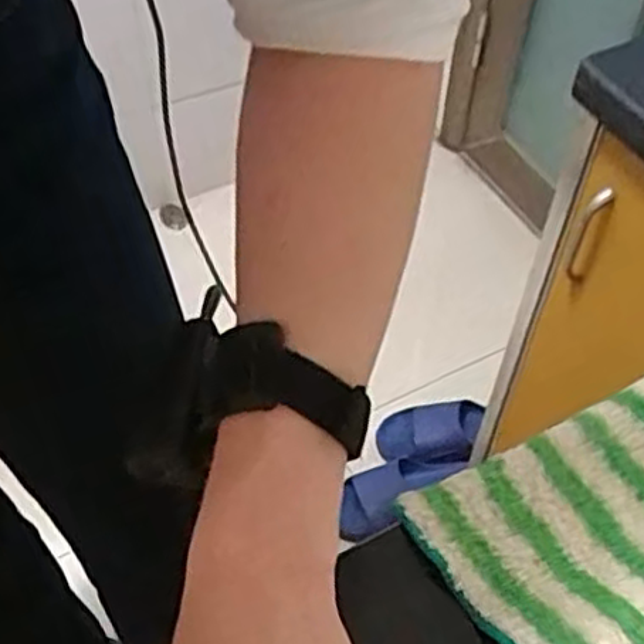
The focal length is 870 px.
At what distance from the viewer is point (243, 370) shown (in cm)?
34.5

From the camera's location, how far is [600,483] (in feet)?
1.471

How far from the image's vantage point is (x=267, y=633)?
292mm

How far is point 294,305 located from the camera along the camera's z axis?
13.79 inches

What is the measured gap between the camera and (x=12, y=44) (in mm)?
471

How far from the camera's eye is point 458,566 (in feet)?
1.342

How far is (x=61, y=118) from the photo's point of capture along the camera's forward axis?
1.683ft

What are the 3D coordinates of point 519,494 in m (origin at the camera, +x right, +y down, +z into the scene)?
(0.104, 0.091, 0.441)

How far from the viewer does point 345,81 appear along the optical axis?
1.205 feet

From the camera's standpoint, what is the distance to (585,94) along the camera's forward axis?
0.718 m
